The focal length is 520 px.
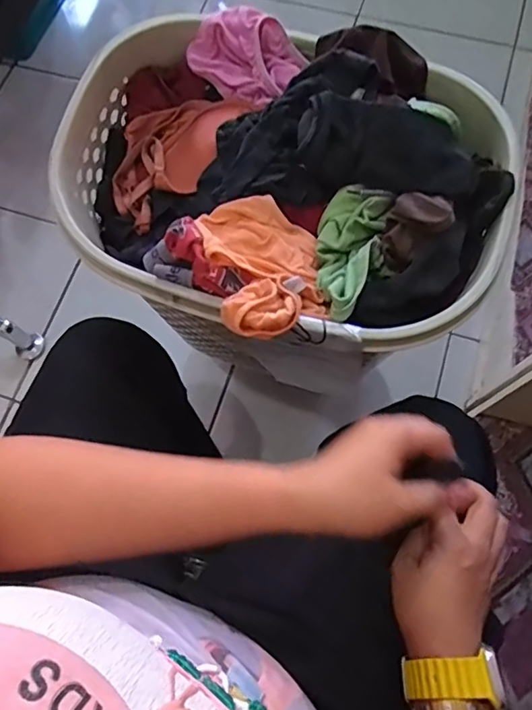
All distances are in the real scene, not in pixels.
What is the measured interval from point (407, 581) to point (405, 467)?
0.098 metres

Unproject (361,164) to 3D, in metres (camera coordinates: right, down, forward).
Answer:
(0.093, -0.186, 0.509)

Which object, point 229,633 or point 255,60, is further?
point 255,60

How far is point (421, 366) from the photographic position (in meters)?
1.068

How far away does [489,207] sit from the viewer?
0.492 m

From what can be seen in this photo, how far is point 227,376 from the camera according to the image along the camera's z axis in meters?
1.050

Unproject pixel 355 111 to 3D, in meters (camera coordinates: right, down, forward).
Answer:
(0.086, -0.233, 0.500)

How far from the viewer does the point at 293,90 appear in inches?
20.48

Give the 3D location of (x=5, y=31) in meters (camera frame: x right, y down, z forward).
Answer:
(-0.524, -0.652, 1.052)

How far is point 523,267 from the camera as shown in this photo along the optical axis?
102.6cm

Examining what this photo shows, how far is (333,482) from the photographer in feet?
1.112

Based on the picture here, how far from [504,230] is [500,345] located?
557 mm

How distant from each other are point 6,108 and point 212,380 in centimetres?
96.9

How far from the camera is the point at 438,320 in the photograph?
46.6cm

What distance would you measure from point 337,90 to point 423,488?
0.393 metres

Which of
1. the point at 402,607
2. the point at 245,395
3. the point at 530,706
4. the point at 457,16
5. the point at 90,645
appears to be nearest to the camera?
the point at 90,645

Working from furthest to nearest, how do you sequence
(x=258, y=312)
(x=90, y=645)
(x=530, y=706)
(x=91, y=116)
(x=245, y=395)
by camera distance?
(x=245, y=395) → (x=530, y=706) → (x=91, y=116) → (x=258, y=312) → (x=90, y=645)

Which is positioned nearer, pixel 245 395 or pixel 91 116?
pixel 91 116

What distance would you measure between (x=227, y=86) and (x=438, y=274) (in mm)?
315

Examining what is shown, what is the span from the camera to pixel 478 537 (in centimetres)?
40.4

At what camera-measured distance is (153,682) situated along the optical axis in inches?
7.16

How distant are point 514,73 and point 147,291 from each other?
1.229 meters

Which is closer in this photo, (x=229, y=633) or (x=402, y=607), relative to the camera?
(x=229, y=633)
